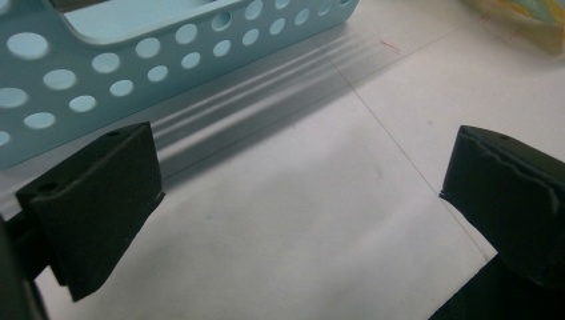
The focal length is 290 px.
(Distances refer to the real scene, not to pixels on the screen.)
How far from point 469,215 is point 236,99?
0.110 m

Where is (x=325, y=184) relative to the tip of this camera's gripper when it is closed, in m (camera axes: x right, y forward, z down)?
(0.016, 0.028, 0.016)

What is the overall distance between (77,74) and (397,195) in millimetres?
139

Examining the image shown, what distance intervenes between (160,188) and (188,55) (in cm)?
6.2

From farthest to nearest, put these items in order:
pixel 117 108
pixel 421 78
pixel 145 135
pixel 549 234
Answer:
pixel 421 78 > pixel 117 108 > pixel 145 135 > pixel 549 234

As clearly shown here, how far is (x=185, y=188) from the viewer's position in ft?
0.413

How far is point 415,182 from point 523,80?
0.363ft

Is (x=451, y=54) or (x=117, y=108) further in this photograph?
(x=451, y=54)

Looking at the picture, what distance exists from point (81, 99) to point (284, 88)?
9.0 cm

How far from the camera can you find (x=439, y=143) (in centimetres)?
15.3

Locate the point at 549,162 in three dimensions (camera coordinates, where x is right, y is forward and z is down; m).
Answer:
(0.059, 0.063, 0.000)

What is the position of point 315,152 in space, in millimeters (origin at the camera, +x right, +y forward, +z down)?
(16, 141, -4)

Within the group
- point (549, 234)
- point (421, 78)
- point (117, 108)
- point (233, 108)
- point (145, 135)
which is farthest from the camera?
point (421, 78)

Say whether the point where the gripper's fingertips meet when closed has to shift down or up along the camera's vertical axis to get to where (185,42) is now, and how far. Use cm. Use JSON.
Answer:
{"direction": "up", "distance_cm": 4.1}

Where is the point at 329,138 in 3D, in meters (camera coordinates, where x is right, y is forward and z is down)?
(0.024, 0.146, -0.011)

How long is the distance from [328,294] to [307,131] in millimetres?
75

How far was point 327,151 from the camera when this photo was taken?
14.2 centimetres

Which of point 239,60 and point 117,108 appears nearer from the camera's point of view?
point 117,108

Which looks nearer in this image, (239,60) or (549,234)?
(549,234)

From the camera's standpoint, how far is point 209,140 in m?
0.136

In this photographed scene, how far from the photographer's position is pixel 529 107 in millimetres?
171

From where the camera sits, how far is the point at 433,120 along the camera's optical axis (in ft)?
0.519

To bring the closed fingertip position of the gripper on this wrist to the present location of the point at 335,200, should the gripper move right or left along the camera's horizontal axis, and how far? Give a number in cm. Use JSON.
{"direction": "right", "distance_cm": 2.0}

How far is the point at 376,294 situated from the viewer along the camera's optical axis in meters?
0.120

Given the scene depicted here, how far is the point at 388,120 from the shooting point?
0.506 feet

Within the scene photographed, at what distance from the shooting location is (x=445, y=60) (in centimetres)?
17.7

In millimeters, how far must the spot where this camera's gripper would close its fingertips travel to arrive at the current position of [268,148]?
33
